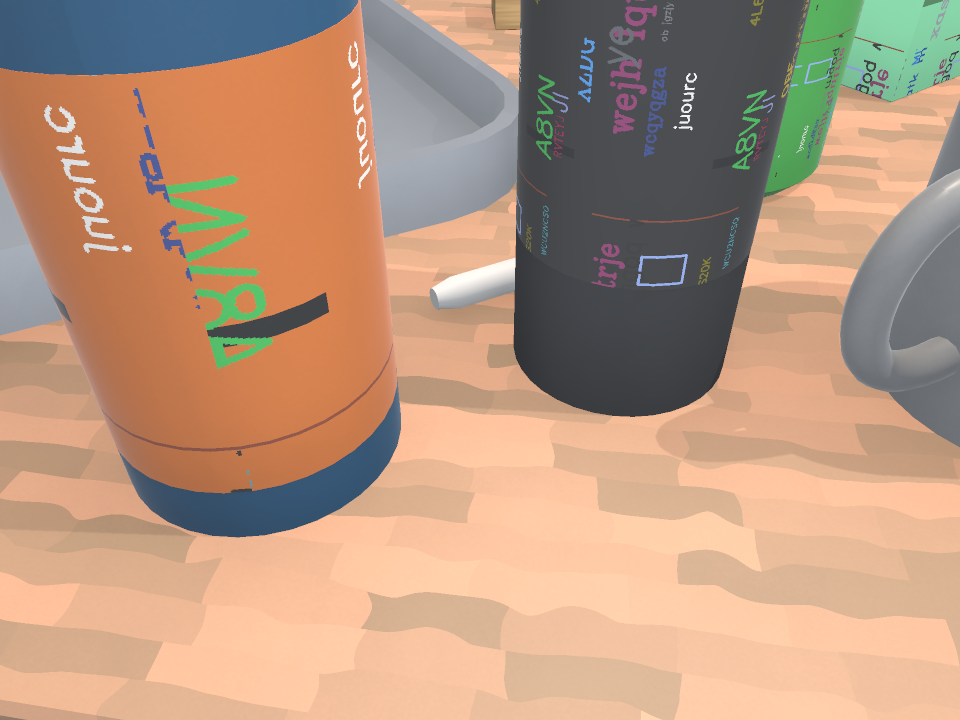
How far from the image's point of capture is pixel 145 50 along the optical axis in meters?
0.113

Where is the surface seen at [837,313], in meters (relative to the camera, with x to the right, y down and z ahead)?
(0.109, -0.014, 0.244)

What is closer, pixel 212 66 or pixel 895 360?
pixel 212 66

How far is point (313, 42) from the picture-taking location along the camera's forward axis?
12.7 centimetres

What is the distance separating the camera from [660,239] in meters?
0.176

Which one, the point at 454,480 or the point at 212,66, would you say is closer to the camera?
the point at 212,66

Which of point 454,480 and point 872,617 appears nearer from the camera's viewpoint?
point 872,617

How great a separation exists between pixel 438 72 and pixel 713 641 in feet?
0.944

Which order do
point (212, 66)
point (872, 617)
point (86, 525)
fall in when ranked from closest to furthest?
point (212, 66) → point (872, 617) → point (86, 525)

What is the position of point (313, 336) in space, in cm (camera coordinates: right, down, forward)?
(-3.2, -0.5, 15.5)

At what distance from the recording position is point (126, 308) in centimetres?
14.1

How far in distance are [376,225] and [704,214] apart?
2.77 inches

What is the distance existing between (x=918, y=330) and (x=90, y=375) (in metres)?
0.193

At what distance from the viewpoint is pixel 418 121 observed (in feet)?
1.148

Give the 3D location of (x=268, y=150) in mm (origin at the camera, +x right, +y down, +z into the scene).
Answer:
(-34, -34, 130)

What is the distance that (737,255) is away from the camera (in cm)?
18.9

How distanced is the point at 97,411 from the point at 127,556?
53mm

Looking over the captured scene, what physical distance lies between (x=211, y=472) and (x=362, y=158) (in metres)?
0.072

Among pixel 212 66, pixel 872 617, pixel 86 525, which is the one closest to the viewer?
pixel 212 66

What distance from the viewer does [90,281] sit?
13.9cm

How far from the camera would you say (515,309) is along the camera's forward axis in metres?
0.222

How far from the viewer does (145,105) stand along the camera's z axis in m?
0.118

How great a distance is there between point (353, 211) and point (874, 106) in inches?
12.14
